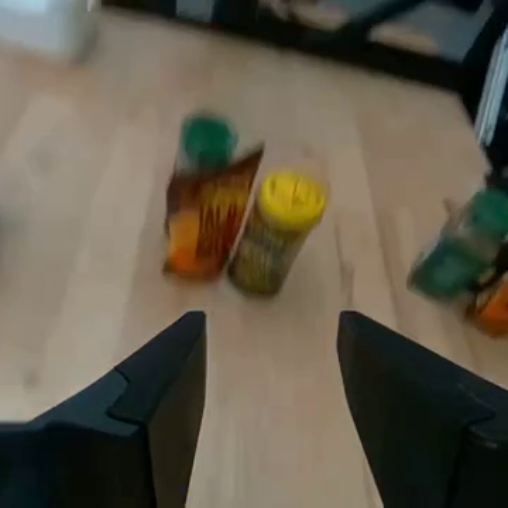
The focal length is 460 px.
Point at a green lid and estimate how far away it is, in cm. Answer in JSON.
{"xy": [208, 134], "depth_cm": 33.8}
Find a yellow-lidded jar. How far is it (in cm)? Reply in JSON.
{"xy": [289, 205], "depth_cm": 31.2}
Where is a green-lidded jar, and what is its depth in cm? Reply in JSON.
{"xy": [446, 268], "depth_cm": 40.3}
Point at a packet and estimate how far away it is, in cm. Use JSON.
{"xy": [208, 195], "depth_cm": 31.7}
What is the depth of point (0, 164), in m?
0.414
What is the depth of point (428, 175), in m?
0.557
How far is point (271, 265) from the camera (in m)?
0.353
